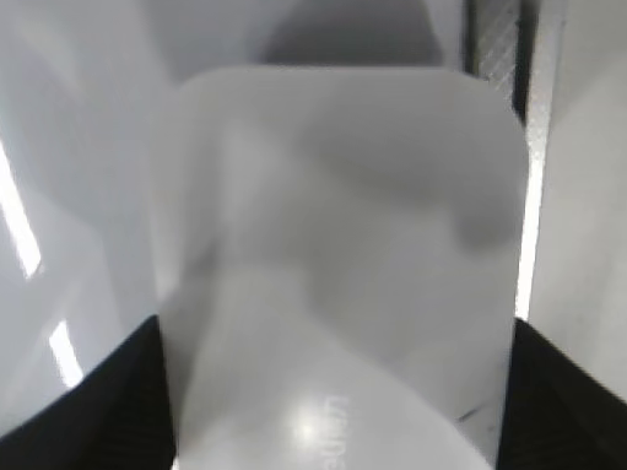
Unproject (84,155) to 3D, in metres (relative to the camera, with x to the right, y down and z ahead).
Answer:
(-0.054, -0.019, 0.144)

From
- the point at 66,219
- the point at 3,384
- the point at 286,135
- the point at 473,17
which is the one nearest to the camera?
the point at 286,135

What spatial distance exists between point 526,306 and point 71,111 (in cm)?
12.5

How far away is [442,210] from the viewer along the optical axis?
96 mm

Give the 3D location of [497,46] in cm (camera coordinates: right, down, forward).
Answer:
(3.8, -3.9, 12.4)

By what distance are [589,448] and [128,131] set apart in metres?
0.113

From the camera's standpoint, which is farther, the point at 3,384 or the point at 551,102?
the point at 3,384

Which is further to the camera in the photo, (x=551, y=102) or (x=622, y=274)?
(x=622, y=274)

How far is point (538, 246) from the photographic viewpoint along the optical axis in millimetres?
156

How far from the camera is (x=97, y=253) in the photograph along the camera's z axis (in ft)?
0.518

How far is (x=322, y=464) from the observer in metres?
0.111

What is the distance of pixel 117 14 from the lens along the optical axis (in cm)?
12.7

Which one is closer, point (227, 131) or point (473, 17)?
point (227, 131)

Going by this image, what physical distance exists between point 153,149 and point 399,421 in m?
0.063

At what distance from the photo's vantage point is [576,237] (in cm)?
15.4

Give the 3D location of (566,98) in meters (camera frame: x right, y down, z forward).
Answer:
(0.058, -0.031, 0.136)

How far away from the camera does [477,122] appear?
0.093 meters

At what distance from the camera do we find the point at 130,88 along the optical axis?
0.135 m

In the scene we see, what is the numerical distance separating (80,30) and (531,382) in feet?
0.367

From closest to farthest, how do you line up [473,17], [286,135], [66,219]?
[286,135]
[473,17]
[66,219]

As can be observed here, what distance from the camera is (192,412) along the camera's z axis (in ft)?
0.359
